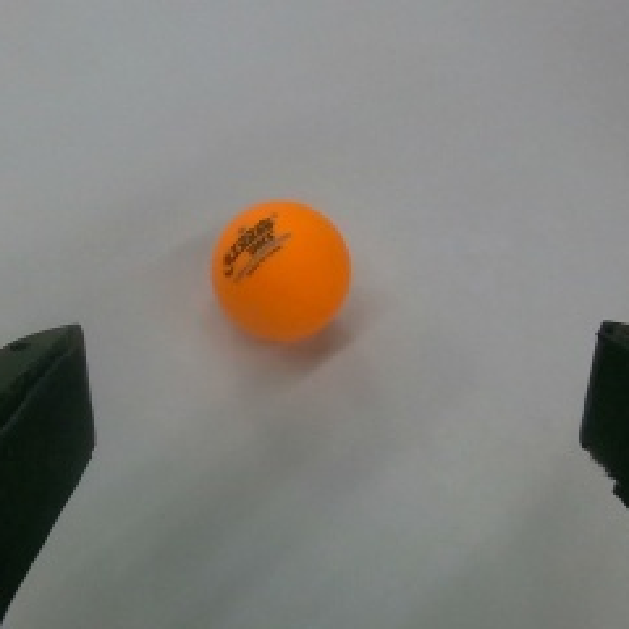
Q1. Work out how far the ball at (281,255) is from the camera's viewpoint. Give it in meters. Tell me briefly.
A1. Maybe 0.148m.

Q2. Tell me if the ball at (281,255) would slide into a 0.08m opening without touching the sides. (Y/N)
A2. Y.

